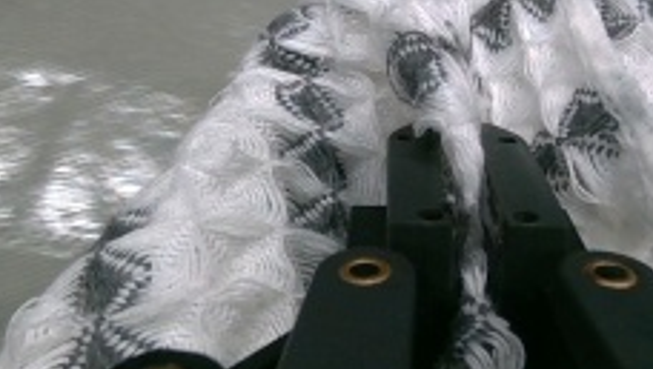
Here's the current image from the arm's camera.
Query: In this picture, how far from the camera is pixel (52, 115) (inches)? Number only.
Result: 13.5
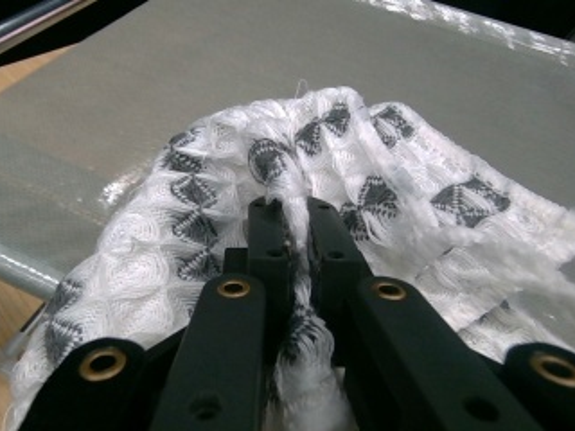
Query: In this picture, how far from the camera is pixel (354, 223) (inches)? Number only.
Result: 5.0
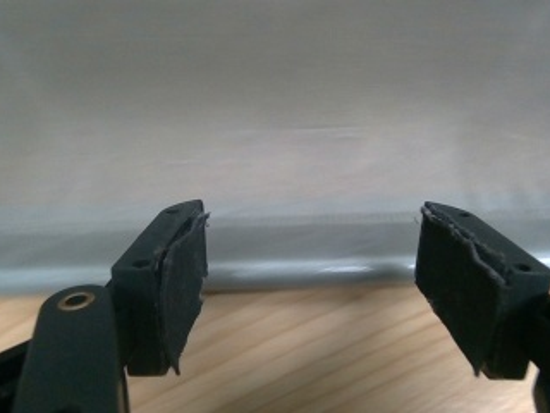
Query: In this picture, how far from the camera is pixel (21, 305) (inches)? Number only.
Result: 4.7
